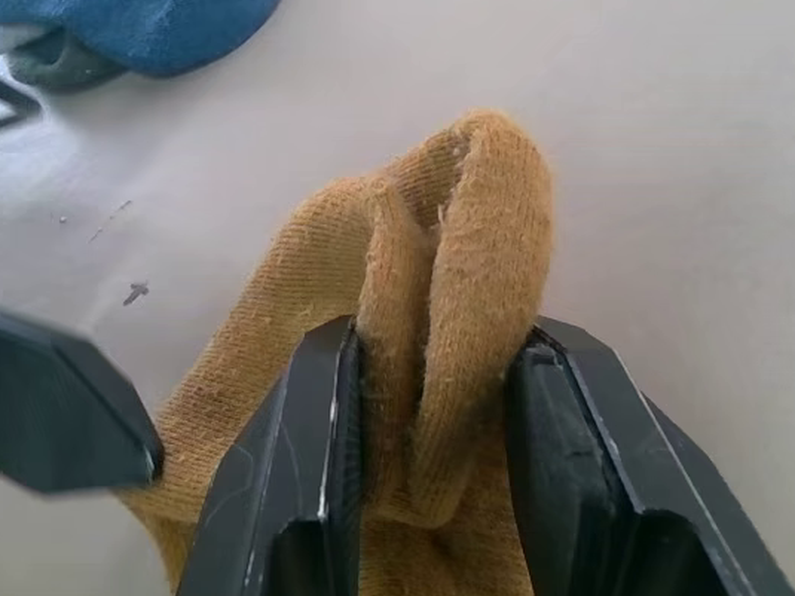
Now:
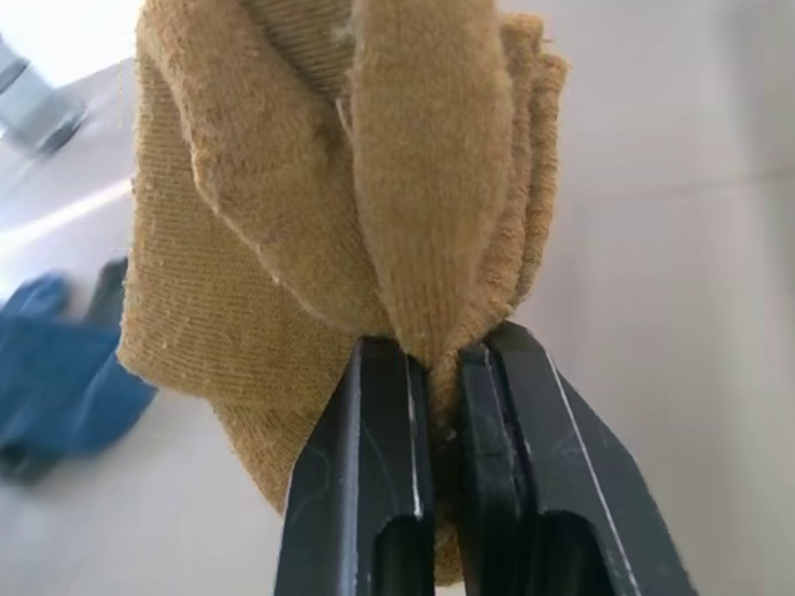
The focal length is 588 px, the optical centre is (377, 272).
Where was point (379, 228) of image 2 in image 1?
moved
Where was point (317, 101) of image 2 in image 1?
moved
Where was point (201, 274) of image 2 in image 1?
moved
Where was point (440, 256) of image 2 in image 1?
moved
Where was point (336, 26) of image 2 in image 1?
moved
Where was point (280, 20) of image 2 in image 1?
moved
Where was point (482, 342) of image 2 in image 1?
on the gripper
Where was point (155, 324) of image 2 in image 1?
moved
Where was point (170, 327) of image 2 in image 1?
moved
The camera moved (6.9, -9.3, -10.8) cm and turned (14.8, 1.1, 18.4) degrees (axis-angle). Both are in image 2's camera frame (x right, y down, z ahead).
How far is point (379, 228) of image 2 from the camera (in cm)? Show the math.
In image 1: it moved, so can't triangulate
Depth ≈ 7.1 cm
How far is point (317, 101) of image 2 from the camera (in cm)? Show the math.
In image 1: it moved, so can't triangulate
Depth ≈ 7.8 cm
